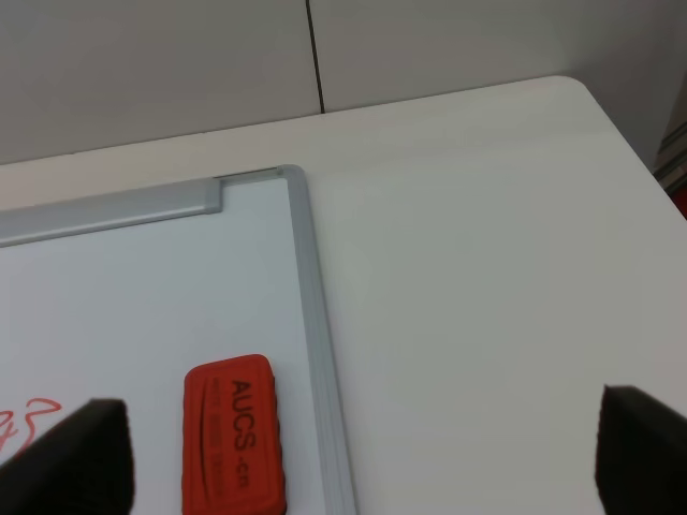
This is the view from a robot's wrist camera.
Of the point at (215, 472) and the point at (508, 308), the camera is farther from the point at (508, 308).
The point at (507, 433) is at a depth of 41 centimetres.
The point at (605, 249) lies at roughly 51 centimetres from the camera.
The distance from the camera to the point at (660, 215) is 53 centimetres.
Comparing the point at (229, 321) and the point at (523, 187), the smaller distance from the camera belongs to the point at (229, 321).
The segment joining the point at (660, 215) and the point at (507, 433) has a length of 24 centimetres.
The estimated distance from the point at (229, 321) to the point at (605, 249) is 29 centimetres.
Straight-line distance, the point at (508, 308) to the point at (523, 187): 14 centimetres.
